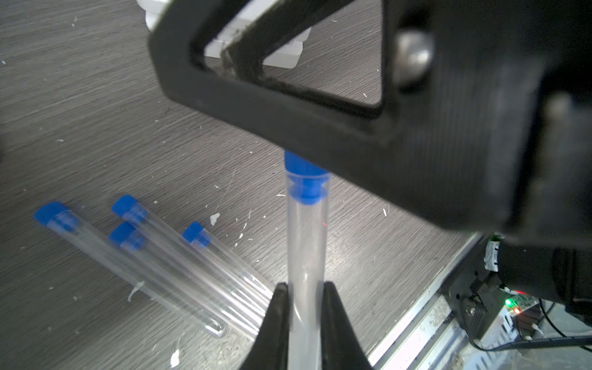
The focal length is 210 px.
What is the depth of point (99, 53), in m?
0.180
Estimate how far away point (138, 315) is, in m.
0.162
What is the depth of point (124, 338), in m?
0.158
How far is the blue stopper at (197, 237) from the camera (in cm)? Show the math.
Physical size ≈ 2.2 cm
Edge pixels: (187, 227), (206, 245)
Size in pixels = sqrt((206 - 187)^2 + (245 - 227)^2) = 26 px
Depth = focal length * physical size / size in pixels = 210 * 2.2 / 26 = 17.8 cm
